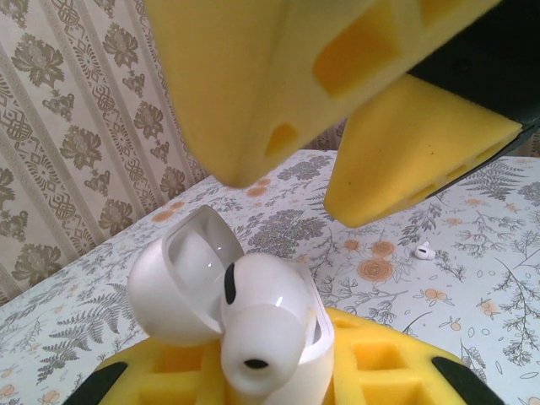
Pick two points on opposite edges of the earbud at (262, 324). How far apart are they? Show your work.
Physical size ≈ 1.3 cm
Edges: (224, 324), (308, 324)
Size in pixels = 308 - 224 = 84 px
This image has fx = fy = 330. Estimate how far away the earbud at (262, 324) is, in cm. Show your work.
Depth = focal length · physical size / size in pixels = 330 · 1.3 / 84 = 5.1 cm
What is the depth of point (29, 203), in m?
0.49
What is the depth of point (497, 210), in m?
0.42
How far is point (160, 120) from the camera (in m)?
0.66
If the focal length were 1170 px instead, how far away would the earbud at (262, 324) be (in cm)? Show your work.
Depth = focal length · physical size / size in pixels = 1170 · 1.3 / 84 = 18.1 cm
